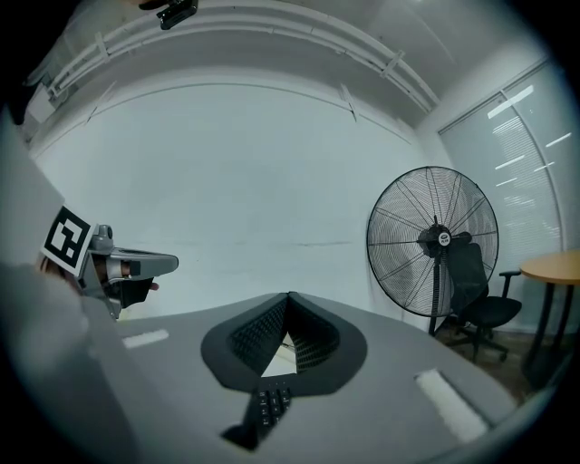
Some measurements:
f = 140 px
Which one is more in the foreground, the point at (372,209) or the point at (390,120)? The point at (372,209)
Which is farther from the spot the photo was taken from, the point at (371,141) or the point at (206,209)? The point at (371,141)
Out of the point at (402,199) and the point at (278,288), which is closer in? The point at (278,288)
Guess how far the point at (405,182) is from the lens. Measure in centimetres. 58.2 centimetres
